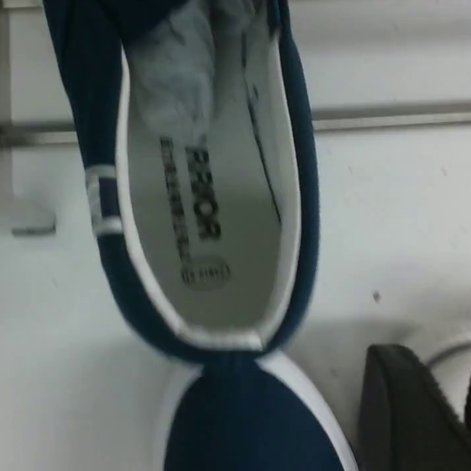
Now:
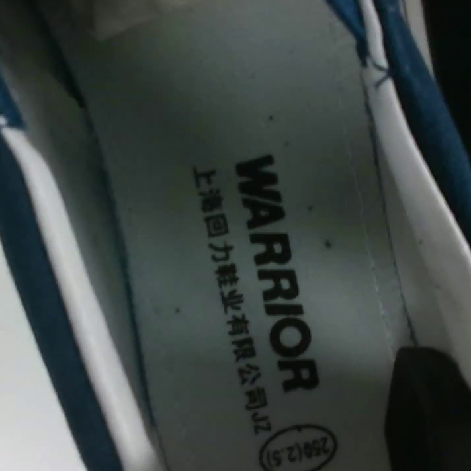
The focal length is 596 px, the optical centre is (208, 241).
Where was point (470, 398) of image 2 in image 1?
on the gripper
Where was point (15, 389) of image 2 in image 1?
out of view
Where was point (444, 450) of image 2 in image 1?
on the gripper
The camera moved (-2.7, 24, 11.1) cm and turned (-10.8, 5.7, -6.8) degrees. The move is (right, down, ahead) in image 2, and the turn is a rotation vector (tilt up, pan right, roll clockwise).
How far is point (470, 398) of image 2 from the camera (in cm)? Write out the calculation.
Match in image 1: it moves with the camera, so can't triangulate
Depth ≈ 9.6 cm
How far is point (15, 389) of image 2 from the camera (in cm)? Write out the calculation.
Match in image 1: out of view, so can't triangulate
Depth ≈ 23.9 cm
